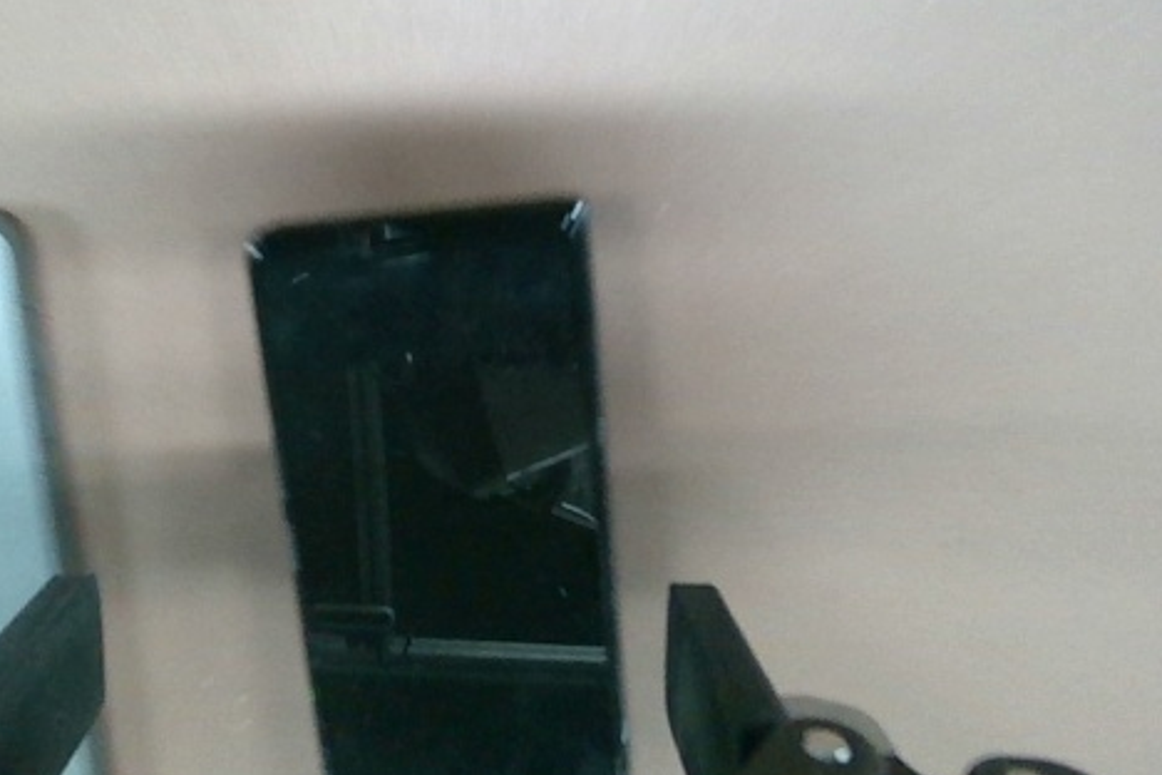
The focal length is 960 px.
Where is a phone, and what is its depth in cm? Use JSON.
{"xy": [448, 503], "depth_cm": 20.3}
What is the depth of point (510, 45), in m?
0.199
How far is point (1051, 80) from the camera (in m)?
0.195
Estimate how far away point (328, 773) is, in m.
0.220
